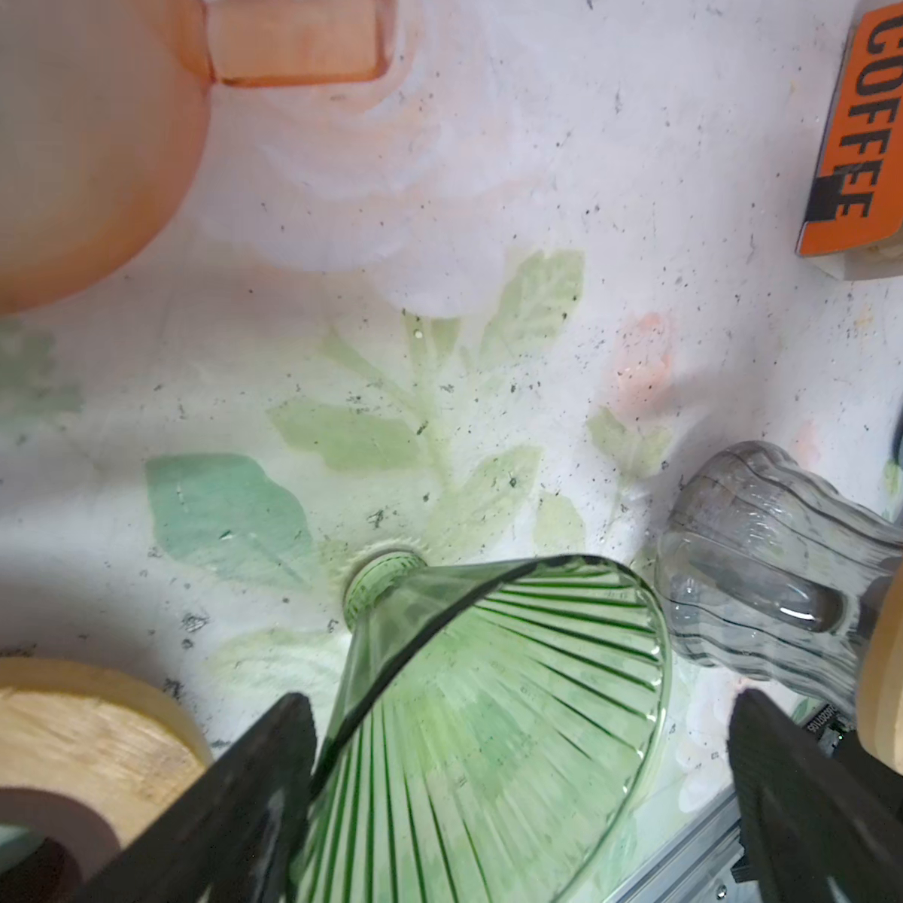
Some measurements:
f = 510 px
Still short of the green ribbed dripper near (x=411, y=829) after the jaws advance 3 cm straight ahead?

No

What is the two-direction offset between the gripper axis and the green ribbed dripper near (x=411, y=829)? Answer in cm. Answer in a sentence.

It's 3 cm to the left and 5 cm down in the gripper's frame.

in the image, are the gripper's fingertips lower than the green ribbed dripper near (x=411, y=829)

No.

